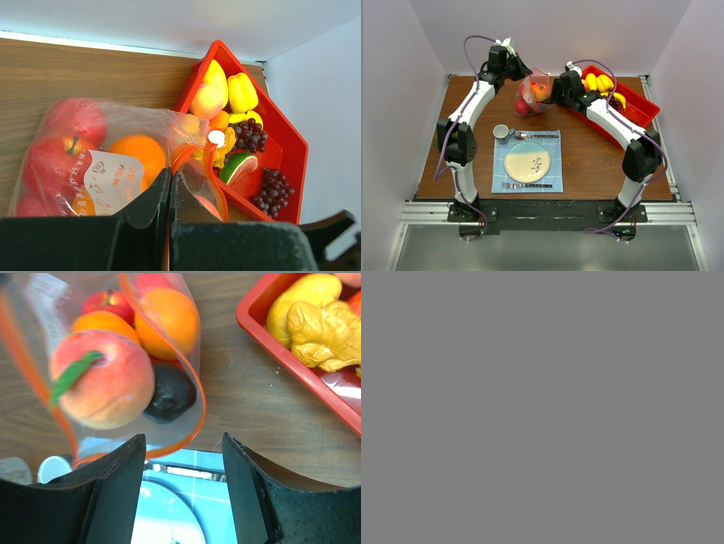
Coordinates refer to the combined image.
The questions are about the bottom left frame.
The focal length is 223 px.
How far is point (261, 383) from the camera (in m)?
0.315
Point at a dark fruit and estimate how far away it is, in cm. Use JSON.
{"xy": [169, 401], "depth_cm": 19.7}
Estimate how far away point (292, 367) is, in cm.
22.9
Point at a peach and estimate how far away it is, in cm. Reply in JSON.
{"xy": [104, 379], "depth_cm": 14.1}
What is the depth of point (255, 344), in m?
0.318
